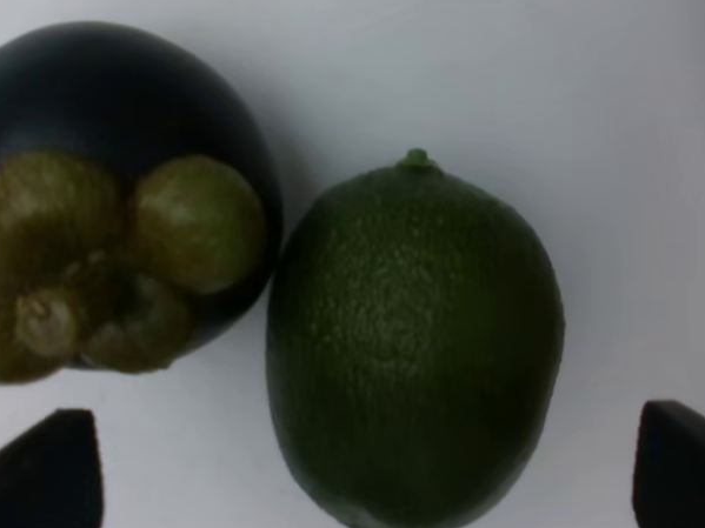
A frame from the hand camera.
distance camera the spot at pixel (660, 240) 185 mm, roughly.
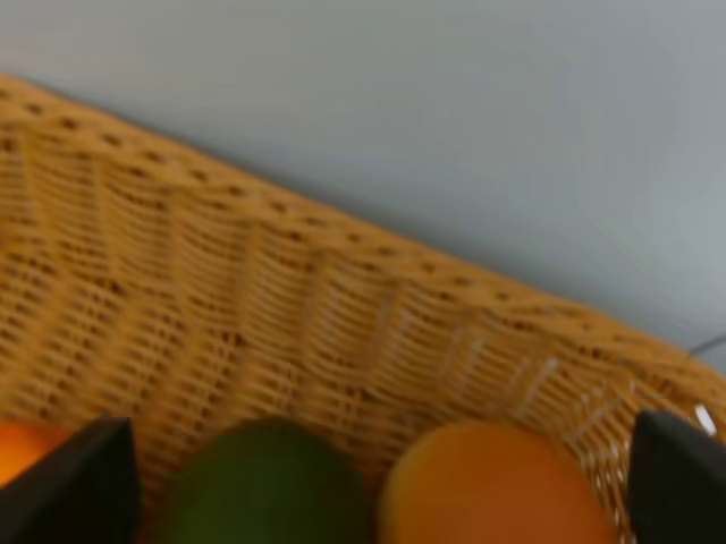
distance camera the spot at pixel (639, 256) 254 mm, roughly.
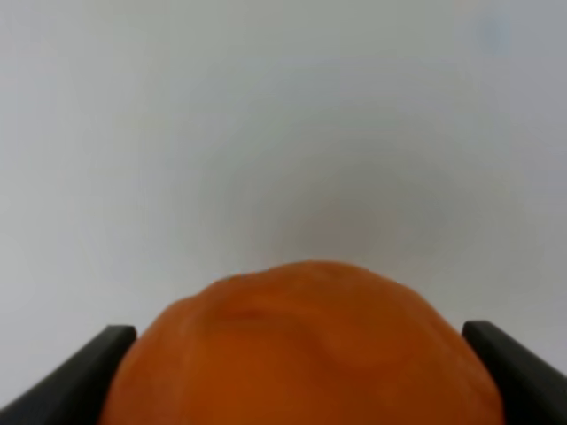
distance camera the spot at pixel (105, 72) 169 mm, roughly.
